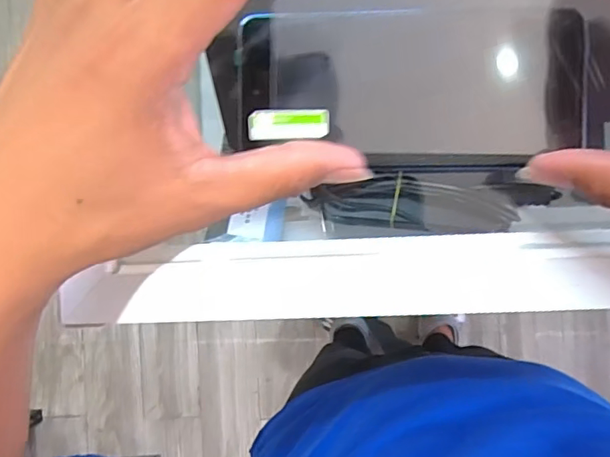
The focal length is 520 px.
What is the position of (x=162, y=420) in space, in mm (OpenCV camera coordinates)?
(-369, 496, 1338)

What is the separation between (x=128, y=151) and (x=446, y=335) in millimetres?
1137

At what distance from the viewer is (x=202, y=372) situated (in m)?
1.333

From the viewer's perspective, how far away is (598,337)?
1233mm

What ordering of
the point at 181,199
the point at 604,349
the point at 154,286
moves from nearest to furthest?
1. the point at 181,199
2. the point at 154,286
3. the point at 604,349

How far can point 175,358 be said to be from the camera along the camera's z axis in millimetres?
1335

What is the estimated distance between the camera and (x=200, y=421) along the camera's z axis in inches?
52.69

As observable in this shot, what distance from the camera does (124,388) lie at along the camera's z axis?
1.345 m

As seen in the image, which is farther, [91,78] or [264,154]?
[264,154]

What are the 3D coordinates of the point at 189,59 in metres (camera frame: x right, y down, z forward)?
(-0.036, -0.053, 0.164)

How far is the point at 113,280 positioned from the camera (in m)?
0.267

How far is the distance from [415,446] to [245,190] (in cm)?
15.6

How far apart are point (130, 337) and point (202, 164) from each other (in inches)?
50.02

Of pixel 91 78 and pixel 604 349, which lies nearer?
pixel 91 78

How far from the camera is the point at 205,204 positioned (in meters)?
0.185

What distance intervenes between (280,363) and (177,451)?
14.07 inches

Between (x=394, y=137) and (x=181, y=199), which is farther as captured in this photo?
(x=394, y=137)

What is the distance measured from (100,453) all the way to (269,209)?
1.141 m

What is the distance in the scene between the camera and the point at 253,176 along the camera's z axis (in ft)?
0.611

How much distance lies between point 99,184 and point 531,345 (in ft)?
4.234

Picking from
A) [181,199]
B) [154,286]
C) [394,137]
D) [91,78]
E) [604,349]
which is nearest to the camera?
[91,78]

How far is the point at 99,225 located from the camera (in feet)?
0.576

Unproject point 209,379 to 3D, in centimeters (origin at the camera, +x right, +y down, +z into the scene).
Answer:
(-24.5, 38.8, 133.3)
